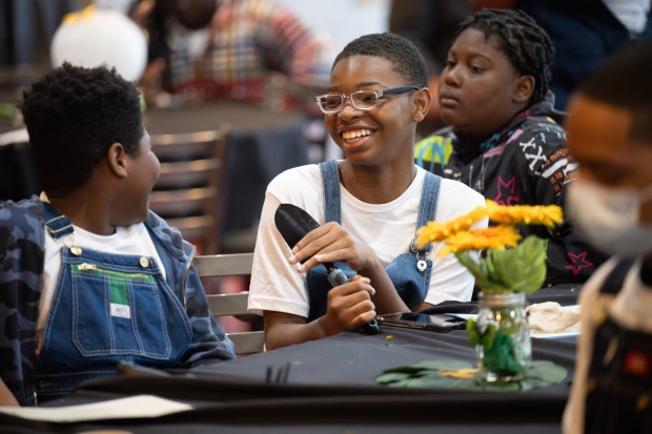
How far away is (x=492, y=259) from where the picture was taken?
248cm

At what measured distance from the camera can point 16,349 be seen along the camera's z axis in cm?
288

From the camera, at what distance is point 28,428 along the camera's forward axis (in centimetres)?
227

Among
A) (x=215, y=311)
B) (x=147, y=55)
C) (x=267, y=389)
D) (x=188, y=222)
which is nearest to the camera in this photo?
(x=267, y=389)

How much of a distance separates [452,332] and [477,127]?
5.30 ft

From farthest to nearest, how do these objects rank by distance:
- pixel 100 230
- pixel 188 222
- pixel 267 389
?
pixel 188 222
pixel 100 230
pixel 267 389

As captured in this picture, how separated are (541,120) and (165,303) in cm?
161

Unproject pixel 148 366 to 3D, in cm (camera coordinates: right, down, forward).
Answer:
(-30, 26, 310)

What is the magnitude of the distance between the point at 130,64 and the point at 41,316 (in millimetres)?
4245

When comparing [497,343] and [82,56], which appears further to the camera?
[82,56]

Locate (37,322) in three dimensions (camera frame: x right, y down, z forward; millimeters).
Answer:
(-470, 171, 2945)

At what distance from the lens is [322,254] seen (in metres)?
3.10

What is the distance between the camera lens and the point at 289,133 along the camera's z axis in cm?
755

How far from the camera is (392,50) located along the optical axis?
377cm

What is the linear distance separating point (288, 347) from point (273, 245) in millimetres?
620

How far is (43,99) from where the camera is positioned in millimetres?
3158

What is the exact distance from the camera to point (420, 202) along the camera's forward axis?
144 inches

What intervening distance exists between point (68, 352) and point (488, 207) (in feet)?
2.68

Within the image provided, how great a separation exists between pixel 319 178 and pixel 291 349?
2.83 feet

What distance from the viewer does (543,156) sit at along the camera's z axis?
426 cm

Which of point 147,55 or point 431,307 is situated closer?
point 431,307

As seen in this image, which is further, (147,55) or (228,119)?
(147,55)

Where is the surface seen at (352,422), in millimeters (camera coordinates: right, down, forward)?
(33, 256, 2246)
